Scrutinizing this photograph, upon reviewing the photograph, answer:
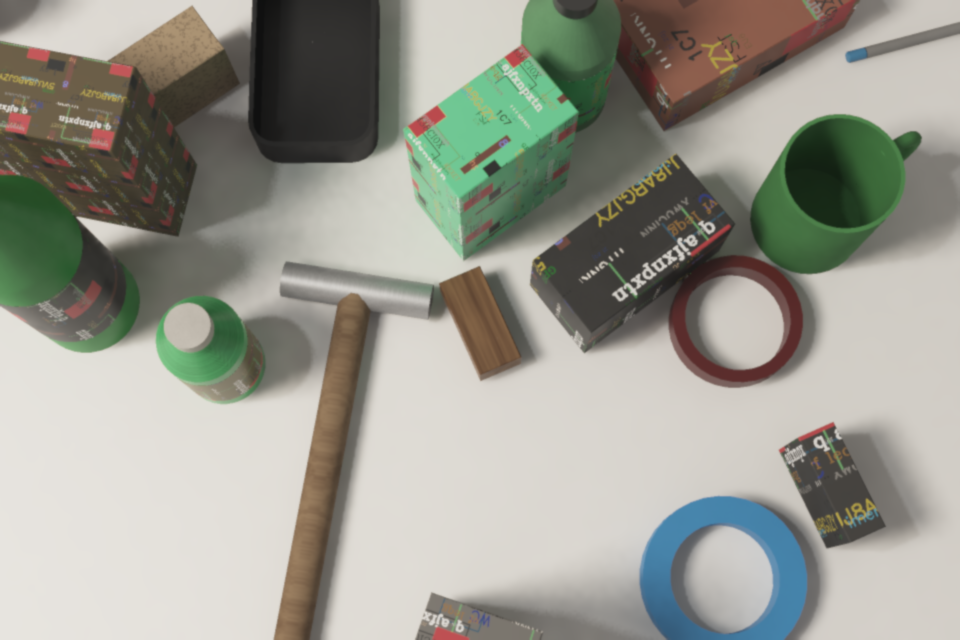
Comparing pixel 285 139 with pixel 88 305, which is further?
pixel 285 139

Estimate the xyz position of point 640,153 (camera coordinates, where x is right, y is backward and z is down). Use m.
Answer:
(0.122, -1.059, -0.127)

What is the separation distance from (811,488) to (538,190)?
286mm

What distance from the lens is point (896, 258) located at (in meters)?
1.039

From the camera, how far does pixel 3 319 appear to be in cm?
103.3

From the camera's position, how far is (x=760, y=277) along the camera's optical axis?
40.19 inches

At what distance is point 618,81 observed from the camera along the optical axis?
107.1 centimetres

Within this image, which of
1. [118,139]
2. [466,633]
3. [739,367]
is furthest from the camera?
[739,367]

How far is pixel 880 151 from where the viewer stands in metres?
0.962

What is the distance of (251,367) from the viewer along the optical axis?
0.976 m

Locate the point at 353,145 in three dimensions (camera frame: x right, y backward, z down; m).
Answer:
(-0.093, -1.023, -0.128)

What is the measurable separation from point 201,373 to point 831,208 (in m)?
0.480

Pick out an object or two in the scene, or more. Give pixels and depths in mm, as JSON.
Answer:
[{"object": "hammer", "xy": [333, 416], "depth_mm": 990}]

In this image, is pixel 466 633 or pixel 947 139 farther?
pixel 947 139

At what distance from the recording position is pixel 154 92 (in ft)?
3.280

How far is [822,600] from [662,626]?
121 millimetres

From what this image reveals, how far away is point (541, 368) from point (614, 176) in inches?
6.25

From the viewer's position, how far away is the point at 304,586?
96.4 cm
